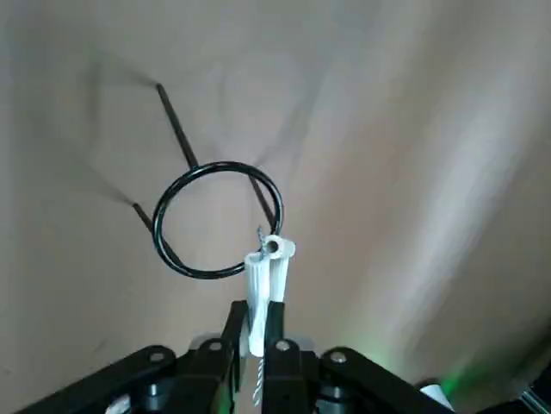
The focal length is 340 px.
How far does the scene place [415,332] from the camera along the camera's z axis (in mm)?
639

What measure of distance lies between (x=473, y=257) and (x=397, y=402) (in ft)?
1.990

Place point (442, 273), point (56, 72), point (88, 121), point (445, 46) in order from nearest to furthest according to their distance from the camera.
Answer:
point (56, 72) < point (88, 121) < point (445, 46) < point (442, 273)

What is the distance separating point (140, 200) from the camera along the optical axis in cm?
30.8

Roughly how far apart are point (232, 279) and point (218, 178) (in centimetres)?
13.1

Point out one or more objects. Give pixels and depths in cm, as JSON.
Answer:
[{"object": "clay triangle", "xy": [265, 277], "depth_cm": 15.9}]

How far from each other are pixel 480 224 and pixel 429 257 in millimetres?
109

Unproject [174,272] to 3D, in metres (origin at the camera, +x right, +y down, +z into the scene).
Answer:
(-0.111, 0.066, 0.360)

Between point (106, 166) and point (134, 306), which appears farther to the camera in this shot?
point (134, 306)

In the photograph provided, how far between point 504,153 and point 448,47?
214mm

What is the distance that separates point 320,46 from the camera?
1.007 feet

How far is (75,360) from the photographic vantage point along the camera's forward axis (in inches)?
14.29

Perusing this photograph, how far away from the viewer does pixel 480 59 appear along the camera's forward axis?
0.388 meters

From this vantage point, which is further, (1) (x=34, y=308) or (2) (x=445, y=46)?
(2) (x=445, y=46)

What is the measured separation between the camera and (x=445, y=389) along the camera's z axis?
84.7 cm

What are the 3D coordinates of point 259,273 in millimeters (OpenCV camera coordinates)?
(-8, 29, 157)

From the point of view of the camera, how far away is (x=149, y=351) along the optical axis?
0.105m

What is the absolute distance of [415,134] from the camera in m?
0.403
